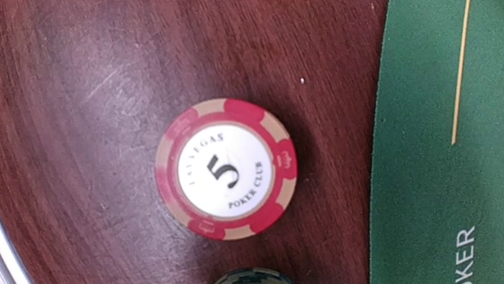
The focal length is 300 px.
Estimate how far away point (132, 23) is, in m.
0.097
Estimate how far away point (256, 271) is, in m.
0.108
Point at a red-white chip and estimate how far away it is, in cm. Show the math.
Location: (227, 162)
Edge pixels: (155, 169), (296, 169)
Size in the image = 296 − 155 = 141 px
Real size ≈ 3.9 cm
Distance = focal length × real size / size in the image = 300 × 3.9 / 141 = 8.3 cm
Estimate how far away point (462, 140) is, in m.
0.100
